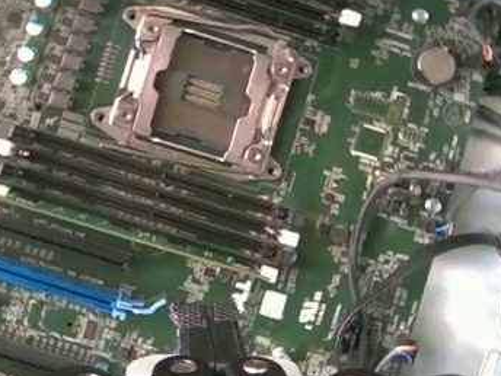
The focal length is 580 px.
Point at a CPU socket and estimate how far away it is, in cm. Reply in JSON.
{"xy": [206, 82], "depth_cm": 30.0}
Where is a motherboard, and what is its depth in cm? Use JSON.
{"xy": [168, 95], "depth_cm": 29.9}
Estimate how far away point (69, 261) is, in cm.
29.7
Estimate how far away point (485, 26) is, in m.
0.31
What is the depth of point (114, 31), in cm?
30.2
